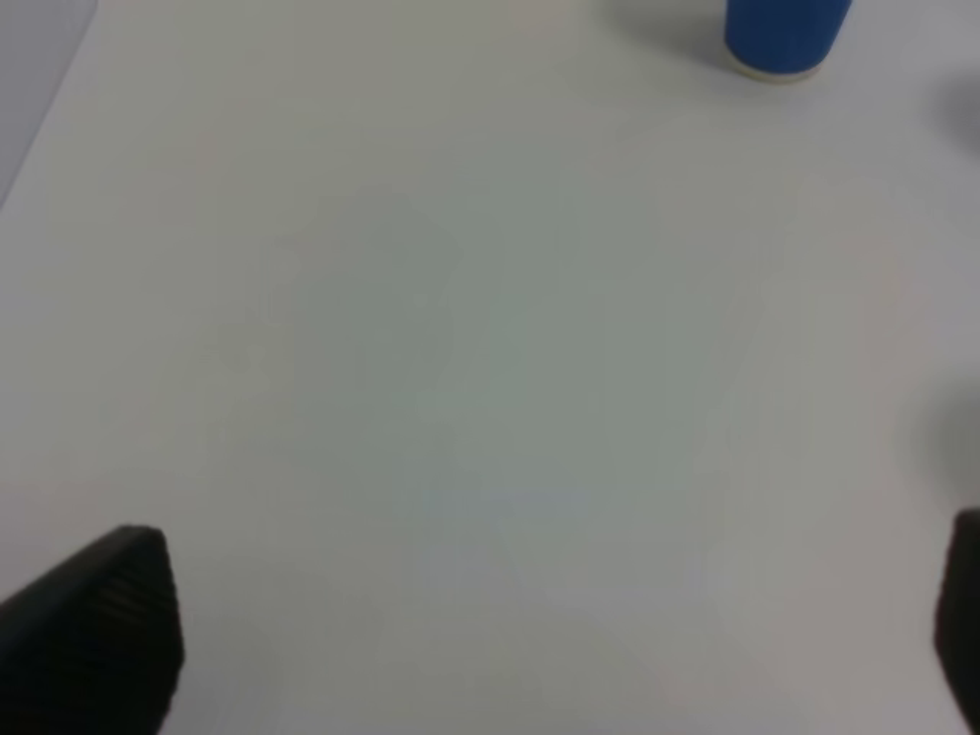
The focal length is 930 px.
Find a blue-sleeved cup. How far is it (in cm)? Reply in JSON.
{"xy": [777, 39], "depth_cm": 43.1}
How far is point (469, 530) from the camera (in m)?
0.328
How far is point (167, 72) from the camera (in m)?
0.483
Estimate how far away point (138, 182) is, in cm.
43.7
